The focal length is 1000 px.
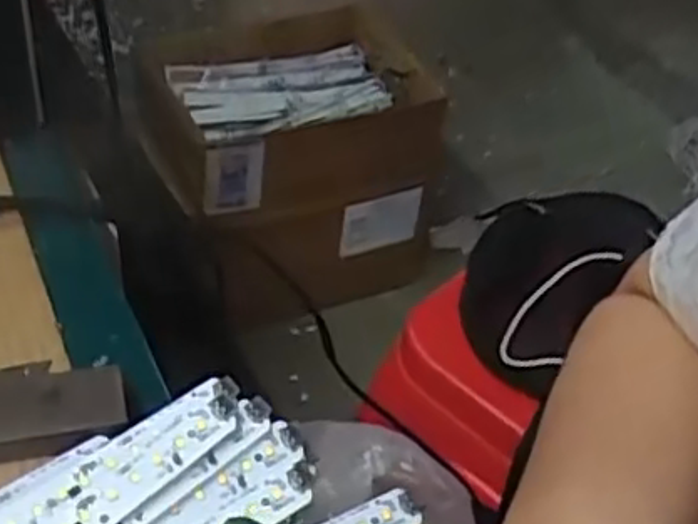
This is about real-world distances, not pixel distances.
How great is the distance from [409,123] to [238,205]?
0.796 ft

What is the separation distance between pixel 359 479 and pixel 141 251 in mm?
594

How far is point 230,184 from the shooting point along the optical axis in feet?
3.866

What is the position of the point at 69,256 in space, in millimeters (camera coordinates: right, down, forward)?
(-129, -2, 454)

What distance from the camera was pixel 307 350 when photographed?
1.458 metres

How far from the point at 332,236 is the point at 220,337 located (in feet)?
0.702

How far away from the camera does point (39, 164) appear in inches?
19.96

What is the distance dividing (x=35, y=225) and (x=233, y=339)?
91.6cm

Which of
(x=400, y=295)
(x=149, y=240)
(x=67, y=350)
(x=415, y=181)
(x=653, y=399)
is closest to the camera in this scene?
(x=653, y=399)

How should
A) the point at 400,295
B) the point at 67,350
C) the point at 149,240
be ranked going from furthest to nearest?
the point at 400,295 → the point at 149,240 → the point at 67,350

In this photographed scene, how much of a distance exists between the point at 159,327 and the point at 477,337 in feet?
2.061

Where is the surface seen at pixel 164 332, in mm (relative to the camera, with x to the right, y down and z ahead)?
(-246, 94, 1319)

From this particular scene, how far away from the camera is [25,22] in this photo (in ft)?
1.529

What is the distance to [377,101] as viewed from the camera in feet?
4.225

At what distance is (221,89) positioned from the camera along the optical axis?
1297 mm

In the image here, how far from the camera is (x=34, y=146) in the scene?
507 millimetres

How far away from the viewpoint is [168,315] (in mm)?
1301

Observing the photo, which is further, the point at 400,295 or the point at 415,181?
the point at 400,295

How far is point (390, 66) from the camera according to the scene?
138.4 centimetres

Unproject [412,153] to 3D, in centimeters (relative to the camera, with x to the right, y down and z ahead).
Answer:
(8.1, -13.8, 128.1)

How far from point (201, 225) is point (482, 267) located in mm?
462

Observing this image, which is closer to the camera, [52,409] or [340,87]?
[52,409]
